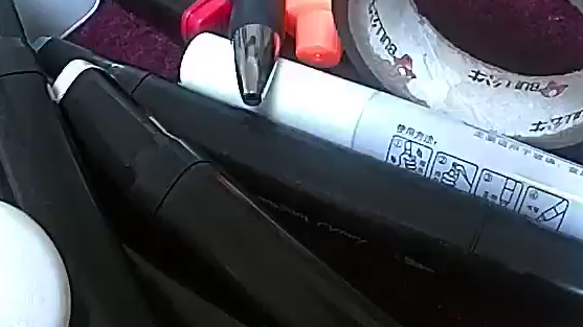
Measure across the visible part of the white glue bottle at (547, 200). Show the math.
Real size ≈ 1.3 cm
Edges: (538, 224), (563, 159)
Size in pixels = √((563 − 538)² + (224 − 159)²) = 70 px
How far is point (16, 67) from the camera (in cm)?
10.3
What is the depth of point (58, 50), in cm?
13.1
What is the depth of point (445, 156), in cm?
11.6
